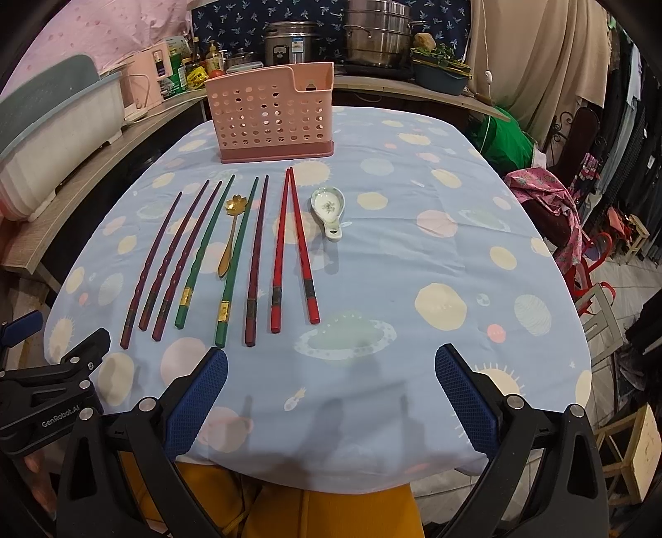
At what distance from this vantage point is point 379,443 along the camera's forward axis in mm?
142

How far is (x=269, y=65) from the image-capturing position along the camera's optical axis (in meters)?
0.78

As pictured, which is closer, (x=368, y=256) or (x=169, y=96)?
(x=368, y=256)

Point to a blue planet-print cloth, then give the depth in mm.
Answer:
[435, 256], 237 mm

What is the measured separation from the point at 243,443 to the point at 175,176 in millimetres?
412

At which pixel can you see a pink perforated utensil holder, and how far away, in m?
[273, 114], 0.299 m

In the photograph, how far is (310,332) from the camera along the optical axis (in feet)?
0.63

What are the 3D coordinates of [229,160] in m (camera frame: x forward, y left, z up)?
(0.358, 0.167, 0.190)

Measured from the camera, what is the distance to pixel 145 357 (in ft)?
0.56

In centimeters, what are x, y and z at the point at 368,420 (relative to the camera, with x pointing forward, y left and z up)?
(15.2, -2.4, -9.5)

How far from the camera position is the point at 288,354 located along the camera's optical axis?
0.594 feet

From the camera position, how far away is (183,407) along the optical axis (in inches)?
2.61

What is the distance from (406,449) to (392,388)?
46mm

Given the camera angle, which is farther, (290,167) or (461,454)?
(290,167)

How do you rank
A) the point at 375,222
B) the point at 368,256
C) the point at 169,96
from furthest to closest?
the point at 169,96 > the point at 375,222 > the point at 368,256

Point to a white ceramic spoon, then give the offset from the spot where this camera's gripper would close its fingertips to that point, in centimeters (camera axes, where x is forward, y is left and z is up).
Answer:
[328,208], offset (14.6, 0.6, 11.3)

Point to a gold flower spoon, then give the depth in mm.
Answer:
(231, 232), 260 mm

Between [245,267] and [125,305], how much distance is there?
5.60 inches

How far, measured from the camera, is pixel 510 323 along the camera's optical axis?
190 mm

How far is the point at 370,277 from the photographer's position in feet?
0.73

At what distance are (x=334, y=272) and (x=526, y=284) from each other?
0.675ft
